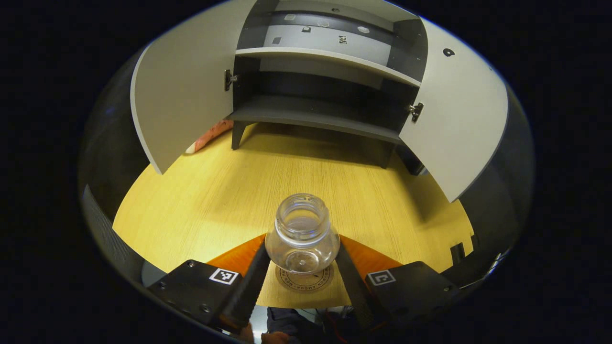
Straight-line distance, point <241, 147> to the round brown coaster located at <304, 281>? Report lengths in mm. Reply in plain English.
The distance is about 408 millimetres.
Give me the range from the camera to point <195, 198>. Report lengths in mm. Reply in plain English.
Close to 270 millimetres.
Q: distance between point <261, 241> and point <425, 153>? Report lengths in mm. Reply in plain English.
~324 millimetres
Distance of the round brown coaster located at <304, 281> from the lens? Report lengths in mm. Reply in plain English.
It's about 170 millimetres away.
